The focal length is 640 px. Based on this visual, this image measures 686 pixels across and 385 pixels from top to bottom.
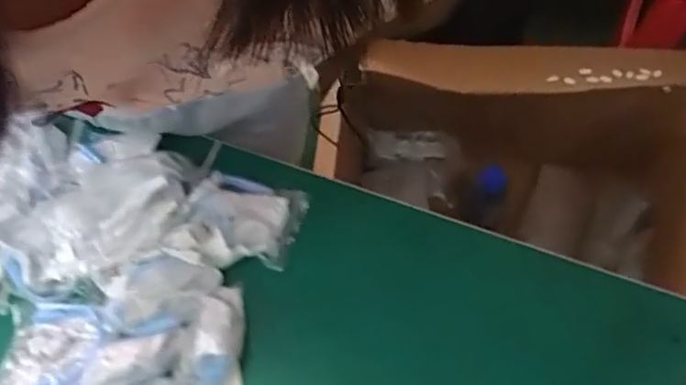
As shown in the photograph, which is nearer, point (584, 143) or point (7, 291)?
point (7, 291)

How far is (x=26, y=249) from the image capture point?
1.701ft

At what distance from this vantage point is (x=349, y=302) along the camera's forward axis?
1.775ft

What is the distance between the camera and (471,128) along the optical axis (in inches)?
49.35

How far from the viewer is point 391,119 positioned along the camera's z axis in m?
1.25

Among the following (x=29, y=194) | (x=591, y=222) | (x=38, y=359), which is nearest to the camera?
(x=38, y=359)

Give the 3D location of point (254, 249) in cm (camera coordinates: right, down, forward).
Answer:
(-6.8, 4.4, 49.8)

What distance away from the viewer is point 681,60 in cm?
100.1

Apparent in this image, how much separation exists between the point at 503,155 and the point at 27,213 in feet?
3.02

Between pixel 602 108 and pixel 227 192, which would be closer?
pixel 227 192

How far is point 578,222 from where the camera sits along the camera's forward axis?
1.25 metres

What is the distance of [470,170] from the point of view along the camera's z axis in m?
1.22

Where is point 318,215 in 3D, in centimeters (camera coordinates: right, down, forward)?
(-2.1, 2.0, 55.6)

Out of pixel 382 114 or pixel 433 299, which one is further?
pixel 382 114

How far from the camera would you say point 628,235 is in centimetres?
118.2

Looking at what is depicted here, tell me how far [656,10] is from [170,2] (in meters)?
1.14

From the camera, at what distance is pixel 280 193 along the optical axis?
0.53m

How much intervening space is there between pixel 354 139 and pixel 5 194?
0.77m

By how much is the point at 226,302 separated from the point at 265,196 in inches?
3.57

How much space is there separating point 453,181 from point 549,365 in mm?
752

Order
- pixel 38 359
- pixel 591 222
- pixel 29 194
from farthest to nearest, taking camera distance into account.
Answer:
pixel 591 222, pixel 29 194, pixel 38 359

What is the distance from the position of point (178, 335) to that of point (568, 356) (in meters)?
0.29

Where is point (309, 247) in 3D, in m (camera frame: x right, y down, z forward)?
(-0.029, 0.047, 0.551)
